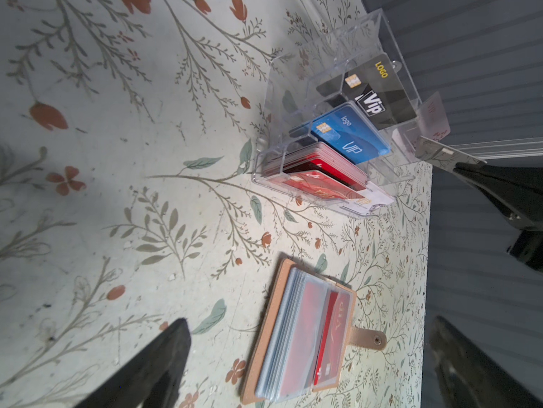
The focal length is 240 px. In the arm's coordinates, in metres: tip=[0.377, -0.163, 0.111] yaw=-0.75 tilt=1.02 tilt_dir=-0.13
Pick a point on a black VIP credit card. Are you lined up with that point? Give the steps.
Black VIP credit card: at (373, 87)
Spot straight below the gripper: (183, 286)
Offset right in the image ≈ 0.099 m
Offset up in the image ≈ 0.131 m
Image right, in the arm's axes = (cos(yaw), sin(yaw)) = (cos(-0.75), sin(-0.75)) = (0.732, -0.682)
Image up, in the arm's axes = (-sin(yaw), cos(yaw)) = (0.682, 0.732)
Move = offset right × image right + offset up × image up = 0.099 × (0.732, -0.682) + 0.131 × (0.682, 0.732) = (0.162, 0.028) m
New position = tip + move = (0.377, -0.163) + (0.162, 0.028) = (0.539, -0.135) m
Distance to move = √(0.162² + 0.028²) = 0.164 m
Lined up (within 0.02 m)? 0.164 ≥ 0.02, so no
